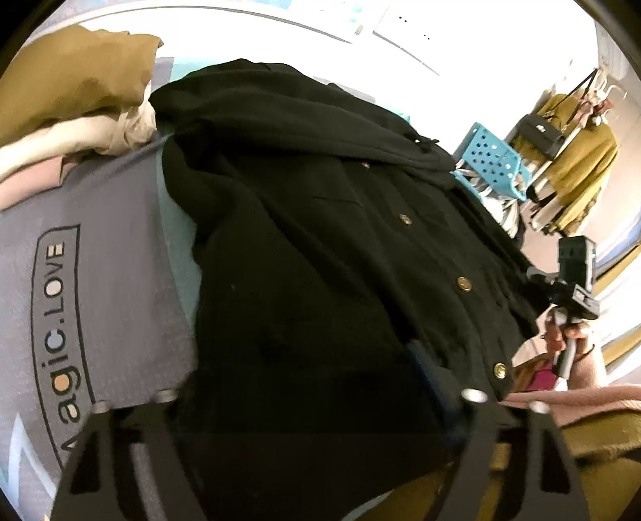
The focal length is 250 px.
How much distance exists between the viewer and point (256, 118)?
0.576 ft

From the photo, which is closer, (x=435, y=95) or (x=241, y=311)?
(x=241, y=311)

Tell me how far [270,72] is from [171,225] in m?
0.187

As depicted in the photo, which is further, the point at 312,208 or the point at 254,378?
the point at 312,208

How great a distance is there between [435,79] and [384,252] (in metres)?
0.615

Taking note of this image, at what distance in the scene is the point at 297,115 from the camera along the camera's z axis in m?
0.202

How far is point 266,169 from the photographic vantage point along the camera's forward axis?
185mm

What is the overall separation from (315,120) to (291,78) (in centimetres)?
6.9

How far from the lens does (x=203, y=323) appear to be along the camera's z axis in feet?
0.364

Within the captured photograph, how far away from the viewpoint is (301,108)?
0.205 metres

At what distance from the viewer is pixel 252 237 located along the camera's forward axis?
0.434 ft

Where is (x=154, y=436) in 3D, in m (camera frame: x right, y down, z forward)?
(-0.047, 0.048, 0.046)

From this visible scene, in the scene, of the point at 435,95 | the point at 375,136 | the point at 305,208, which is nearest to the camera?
the point at 305,208

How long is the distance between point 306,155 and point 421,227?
12.5cm

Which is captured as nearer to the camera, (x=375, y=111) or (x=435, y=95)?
(x=375, y=111)

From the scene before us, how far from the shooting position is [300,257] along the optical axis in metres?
0.142

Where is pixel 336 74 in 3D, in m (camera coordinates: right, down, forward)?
(0.031, -0.371, 0.402)

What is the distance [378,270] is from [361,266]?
11 mm

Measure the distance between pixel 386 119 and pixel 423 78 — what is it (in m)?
0.353

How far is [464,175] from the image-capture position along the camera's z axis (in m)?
0.808

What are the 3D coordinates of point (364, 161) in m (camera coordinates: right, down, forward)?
(0.047, -0.105, 0.251)

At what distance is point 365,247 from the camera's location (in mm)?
163

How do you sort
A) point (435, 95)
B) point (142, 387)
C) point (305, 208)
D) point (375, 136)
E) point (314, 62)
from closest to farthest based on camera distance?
point (142, 387)
point (305, 208)
point (375, 136)
point (314, 62)
point (435, 95)
